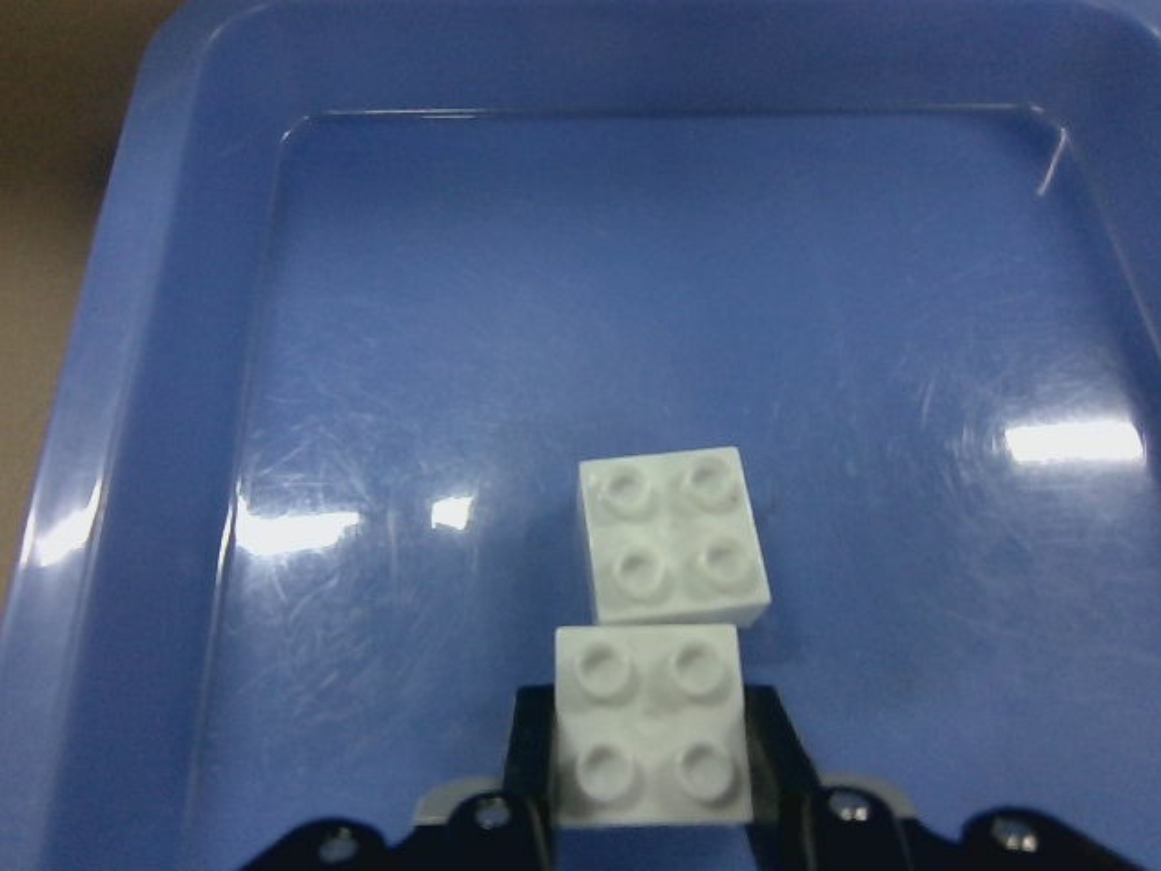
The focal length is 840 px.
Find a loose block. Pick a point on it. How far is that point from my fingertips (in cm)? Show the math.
Where the fingertips would meet: pixel (646, 739), depth ~ 16.0 cm
Loose block: pixel (672, 532), depth ~ 16.0 cm
Forward = object depth - fingertip depth = 16.0 - 16.0 = 0.0 cm
Right of the fingertips ~ 0.5 cm
Down from the fingertips ~ -3.9 cm
Distance = sqrt(forward**2 + right**2 + down**2) = sqrt(0.0**2 + 0.5**2 + (-3.9)**2) = 3.9 cm
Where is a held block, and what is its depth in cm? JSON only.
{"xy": [652, 717], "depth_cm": 14.2}
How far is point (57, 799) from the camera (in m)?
0.129
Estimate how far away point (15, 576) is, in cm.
14.1
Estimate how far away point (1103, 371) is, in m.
0.201
